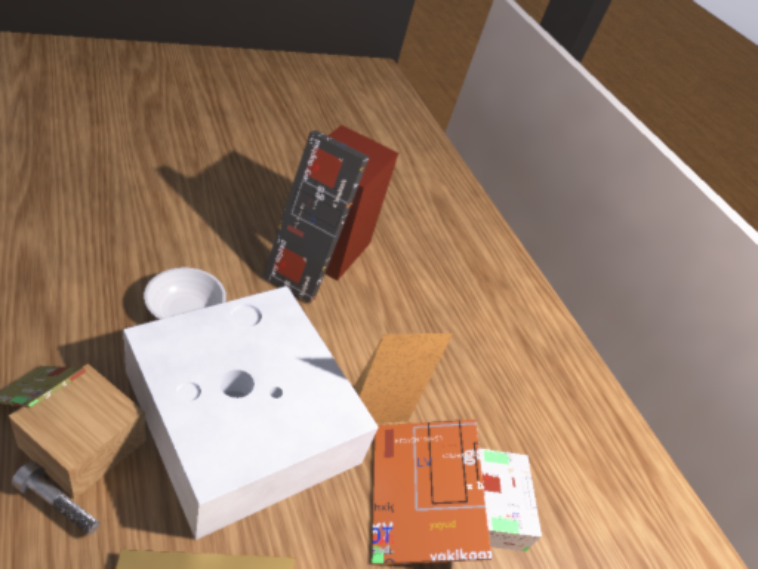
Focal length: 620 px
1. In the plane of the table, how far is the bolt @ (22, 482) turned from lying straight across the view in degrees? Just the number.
30
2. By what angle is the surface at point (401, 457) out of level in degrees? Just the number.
22
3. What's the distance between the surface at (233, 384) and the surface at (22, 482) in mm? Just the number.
180
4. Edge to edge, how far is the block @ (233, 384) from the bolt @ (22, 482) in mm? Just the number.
62
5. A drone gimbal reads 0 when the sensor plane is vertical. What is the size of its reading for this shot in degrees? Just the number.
43
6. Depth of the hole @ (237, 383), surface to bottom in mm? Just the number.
33
